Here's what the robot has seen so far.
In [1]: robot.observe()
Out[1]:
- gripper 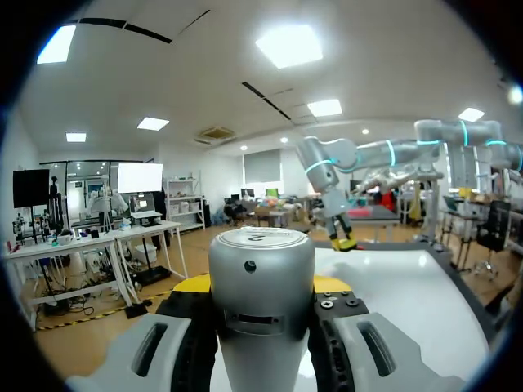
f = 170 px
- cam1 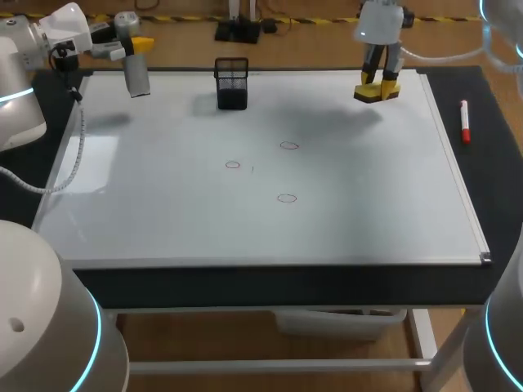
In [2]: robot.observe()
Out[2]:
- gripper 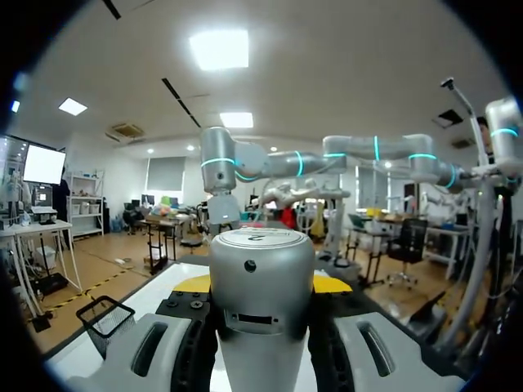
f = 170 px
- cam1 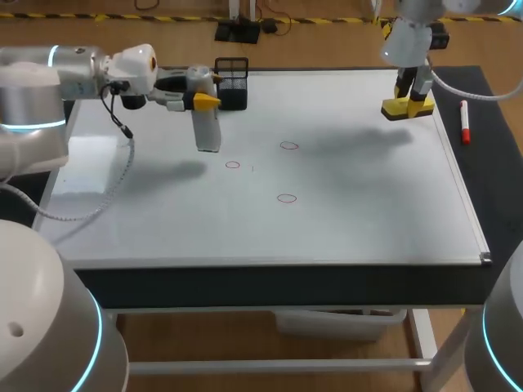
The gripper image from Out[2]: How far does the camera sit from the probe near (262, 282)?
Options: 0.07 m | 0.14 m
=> 0.07 m
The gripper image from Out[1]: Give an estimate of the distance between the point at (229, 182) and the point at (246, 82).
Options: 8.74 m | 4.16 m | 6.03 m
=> 4.16 m
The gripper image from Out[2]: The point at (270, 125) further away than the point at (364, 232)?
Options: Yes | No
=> Yes
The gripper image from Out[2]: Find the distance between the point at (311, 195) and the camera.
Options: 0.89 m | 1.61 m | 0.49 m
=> 1.61 m
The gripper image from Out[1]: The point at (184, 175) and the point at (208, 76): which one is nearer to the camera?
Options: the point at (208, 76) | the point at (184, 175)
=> the point at (208, 76)
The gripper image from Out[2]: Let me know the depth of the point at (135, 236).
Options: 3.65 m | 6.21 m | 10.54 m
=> 3.65 m
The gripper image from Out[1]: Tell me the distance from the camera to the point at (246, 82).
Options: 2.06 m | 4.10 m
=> 2.06 m
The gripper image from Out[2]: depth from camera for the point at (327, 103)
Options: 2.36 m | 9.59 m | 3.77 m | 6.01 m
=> 2.36 m
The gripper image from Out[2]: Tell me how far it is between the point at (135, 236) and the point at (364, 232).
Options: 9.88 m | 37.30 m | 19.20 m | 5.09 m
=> 5.09 m
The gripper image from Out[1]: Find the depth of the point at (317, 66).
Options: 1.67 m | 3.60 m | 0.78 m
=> 1.67 m
